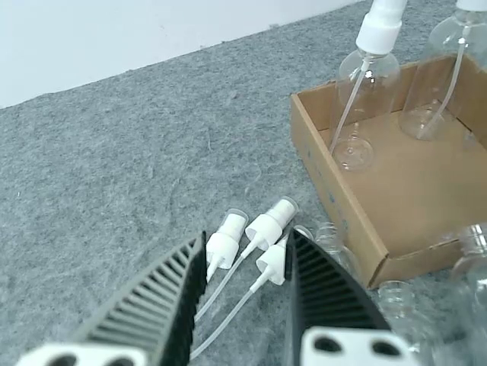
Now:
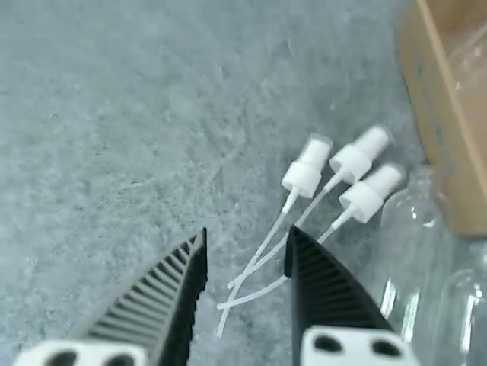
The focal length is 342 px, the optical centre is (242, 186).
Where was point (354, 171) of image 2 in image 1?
[267, 238]
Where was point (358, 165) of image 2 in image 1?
[270, 231]
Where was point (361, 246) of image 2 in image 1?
[282, 310]
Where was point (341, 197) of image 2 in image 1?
[258, 260]
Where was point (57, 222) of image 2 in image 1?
out of view
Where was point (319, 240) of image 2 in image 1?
[242, 309]
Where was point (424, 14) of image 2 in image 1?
[301, 110]
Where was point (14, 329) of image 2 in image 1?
out of view
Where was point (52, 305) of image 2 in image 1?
out of view
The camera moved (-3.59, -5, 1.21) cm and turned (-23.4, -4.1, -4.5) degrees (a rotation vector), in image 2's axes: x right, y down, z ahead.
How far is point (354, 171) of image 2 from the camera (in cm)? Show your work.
Match in image 1: (267, 238)
Lens distortion: small
Without the rotation = (267, 238) rotated by (23.4, 4.1, 4.5) degrees = (294, 99)
Parallax in y = 99 − 171 = -72 px
Pixels from centre = 99 − 186 = -87 px
Depth = (focal length × move down − pixels from centre × move ahead) / parallax = (342 × (-5) − (-87) × 1.21) / (-72) = (-1710 − (-105.27)) / (-72) = -1604.73 / (-72) = 22.3 cm
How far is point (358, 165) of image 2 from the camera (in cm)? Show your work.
Match in image 1: (270, 231)
Lens distortion: small
Without the rotation = (270, 231) rotated by (23.4, 4.1, 4.5) degrees = (298, 92)
Parallax in y = 92 − 165 = -73 px
Pixels from centre = 92 − 186 = -94 px
Depth = (focal length × move down − pixels from centre × move ahead) / parallax = (342 × (-5) − (-94) × 1.21) / (-73) = (-1710 − (-113.74)) / (-73) = -1596.26 / (-73) = 21.9 cm
